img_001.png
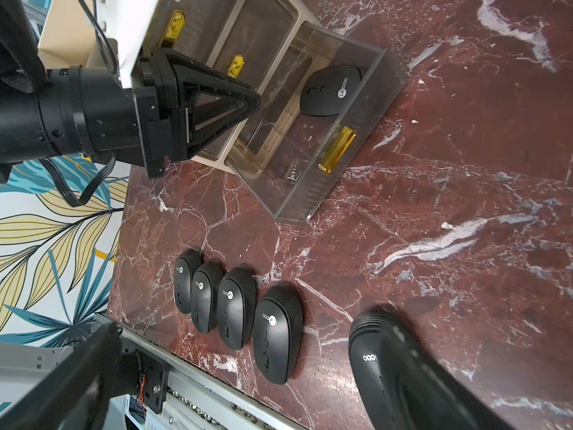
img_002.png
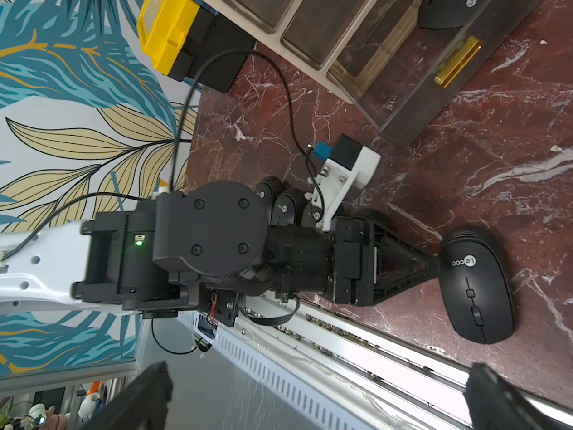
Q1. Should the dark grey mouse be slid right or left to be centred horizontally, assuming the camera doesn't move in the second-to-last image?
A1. Right.

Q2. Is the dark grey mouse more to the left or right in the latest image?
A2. Right.

